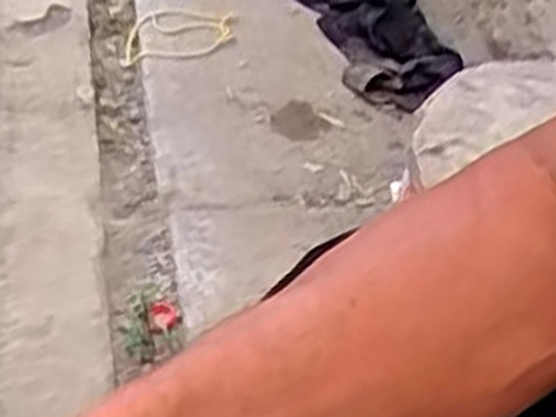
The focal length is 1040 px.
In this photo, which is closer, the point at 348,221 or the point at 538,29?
the point at 348,221

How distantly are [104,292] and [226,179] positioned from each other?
0.976 feet

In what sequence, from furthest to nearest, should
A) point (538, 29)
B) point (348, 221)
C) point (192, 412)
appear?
point (538, 29) > point (348, 221) > point (192, 412)

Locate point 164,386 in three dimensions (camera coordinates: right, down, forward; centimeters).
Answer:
(-3.9, 6.1, 35.6)

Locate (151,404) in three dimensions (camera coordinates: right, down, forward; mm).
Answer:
(-43, 67, 352)

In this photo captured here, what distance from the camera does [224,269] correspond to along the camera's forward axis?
1.309m

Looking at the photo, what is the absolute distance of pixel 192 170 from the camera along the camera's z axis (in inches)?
57.59

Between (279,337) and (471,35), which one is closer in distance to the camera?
(279,337)

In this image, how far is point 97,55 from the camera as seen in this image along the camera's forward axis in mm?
1697

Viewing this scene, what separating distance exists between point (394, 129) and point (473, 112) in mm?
595

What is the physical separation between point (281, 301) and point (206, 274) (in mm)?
907

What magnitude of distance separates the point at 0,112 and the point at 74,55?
216 mm

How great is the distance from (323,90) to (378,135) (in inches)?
6.01

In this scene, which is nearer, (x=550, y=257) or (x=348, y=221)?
(x=550, y=257)

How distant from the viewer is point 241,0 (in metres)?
1.900

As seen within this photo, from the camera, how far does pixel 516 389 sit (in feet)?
1.329

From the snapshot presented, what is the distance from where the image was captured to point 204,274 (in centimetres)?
129.0

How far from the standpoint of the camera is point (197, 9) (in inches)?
72.81

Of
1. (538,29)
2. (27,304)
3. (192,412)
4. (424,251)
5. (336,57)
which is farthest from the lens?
(336,57)

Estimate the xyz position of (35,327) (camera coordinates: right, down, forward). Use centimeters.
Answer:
(-28.2, 13.9, 119.4)

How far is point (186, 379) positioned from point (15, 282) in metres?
0.928

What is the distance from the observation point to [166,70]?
1.648 m

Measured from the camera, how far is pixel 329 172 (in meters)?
1.489
